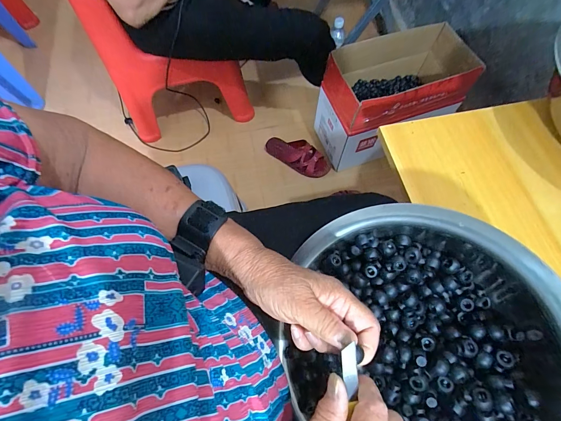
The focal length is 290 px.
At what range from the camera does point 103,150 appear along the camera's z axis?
0.278 m

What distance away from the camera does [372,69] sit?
0.918 m

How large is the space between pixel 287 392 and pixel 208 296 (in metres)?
0.120

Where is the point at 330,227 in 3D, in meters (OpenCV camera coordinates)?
(0.060, 0.021, 0.357)

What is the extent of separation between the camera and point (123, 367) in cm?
14.7

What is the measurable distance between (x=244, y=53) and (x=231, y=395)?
86.0 cm

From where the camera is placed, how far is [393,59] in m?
0.904

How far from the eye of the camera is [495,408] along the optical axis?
25.7 cm

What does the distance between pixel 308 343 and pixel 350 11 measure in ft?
4.624

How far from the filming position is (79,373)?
138mm

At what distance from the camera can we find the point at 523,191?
40.7 centimetres

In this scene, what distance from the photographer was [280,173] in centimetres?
102.0

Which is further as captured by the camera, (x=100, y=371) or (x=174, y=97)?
(x=174, y=97)

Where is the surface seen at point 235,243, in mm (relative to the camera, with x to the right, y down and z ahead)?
(-41, 31, 271)

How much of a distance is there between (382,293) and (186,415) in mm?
236

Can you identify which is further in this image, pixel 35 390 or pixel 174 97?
pixel 174 97

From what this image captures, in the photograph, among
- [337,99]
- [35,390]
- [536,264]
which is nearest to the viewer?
[35,390]

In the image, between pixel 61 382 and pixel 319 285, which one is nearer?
pixel 61 382

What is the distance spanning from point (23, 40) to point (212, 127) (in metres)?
0.860

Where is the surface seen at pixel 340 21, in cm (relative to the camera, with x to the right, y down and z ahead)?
(20.2, -63.4, 98.8)

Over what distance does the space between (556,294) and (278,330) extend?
26.8 centimetres

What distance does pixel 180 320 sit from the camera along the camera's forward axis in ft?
0.630

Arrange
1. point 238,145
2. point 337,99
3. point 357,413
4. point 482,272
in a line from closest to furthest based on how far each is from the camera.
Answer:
1. point 357,413
2. point 482,272
3. point 337,99
4. point 238,145
